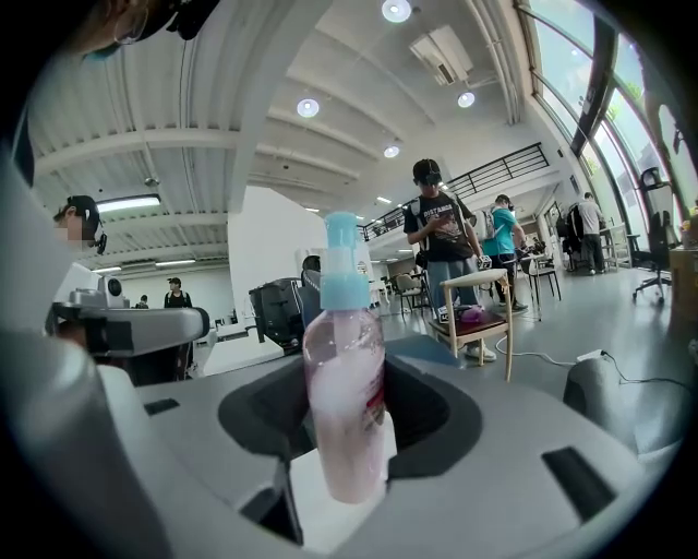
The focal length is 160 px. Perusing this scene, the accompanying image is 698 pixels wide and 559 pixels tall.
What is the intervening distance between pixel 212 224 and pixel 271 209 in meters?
1.283

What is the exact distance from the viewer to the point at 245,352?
0.791 meters

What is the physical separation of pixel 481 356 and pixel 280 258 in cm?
343.2

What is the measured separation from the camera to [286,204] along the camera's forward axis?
3.713m

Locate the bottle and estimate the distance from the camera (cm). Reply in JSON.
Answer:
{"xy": [346, 393], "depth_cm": 7.0}

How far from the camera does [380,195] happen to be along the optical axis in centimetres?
691.4

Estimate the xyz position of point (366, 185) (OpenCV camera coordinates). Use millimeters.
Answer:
(867, -4122, 6848)

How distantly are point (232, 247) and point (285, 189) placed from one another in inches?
205.92

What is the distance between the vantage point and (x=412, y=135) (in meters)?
4.782

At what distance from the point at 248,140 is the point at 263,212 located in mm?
2091

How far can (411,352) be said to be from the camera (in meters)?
0.607

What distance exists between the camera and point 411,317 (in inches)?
111.13

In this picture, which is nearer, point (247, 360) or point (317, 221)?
point (247, 360)

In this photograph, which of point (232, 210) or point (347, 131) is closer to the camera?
point (232, 210)

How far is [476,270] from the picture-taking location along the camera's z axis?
92.3 cm

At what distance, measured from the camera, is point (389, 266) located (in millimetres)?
8083

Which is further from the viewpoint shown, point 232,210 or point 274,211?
point 274,211

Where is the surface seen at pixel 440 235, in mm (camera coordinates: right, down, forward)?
(603, -268, 976)
